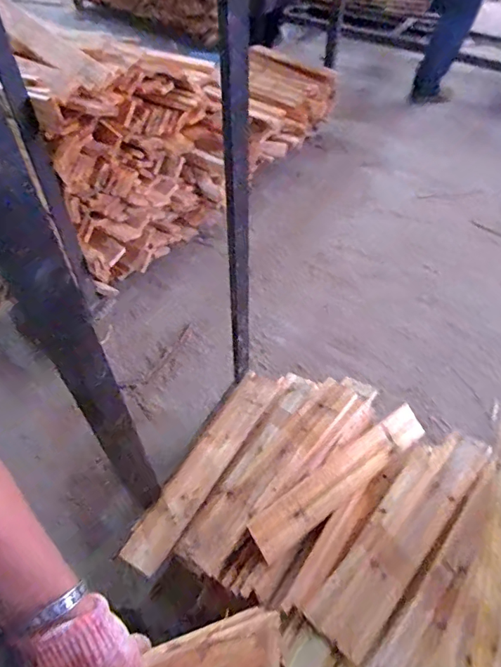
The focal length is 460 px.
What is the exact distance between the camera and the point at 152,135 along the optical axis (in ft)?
4.65

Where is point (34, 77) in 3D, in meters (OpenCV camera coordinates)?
(-0.514, -0.610, 1.087)

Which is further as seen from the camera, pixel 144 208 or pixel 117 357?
pixel 117 357

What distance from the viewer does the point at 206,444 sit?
3.625 feet

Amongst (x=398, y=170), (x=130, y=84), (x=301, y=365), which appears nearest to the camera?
(x=130, y=84)

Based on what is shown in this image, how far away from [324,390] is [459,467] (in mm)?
335

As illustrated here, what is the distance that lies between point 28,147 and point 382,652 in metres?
1.30

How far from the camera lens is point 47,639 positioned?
0.38 m

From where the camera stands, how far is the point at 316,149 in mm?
2579

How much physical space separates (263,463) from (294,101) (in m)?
1.98

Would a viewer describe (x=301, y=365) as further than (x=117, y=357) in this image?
Yes

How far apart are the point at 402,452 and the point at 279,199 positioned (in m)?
1.56

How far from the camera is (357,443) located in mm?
1062

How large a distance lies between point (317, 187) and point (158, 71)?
1.23m

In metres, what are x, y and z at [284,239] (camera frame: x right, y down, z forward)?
(0.168, -0.471, 2.273)

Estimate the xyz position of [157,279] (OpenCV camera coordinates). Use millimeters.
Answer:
(-469, -275, 2308)

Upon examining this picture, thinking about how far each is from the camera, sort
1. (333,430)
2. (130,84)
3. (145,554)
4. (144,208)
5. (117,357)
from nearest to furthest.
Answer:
(145,554)
(333,430)
(130,84)
(144,208)
(117,357)

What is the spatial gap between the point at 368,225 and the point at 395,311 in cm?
54.1

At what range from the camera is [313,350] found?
2.04m

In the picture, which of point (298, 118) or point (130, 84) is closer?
point (130, 84)

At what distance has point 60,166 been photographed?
1194mm

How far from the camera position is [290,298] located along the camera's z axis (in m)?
2.23

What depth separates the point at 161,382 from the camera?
1.61 metres
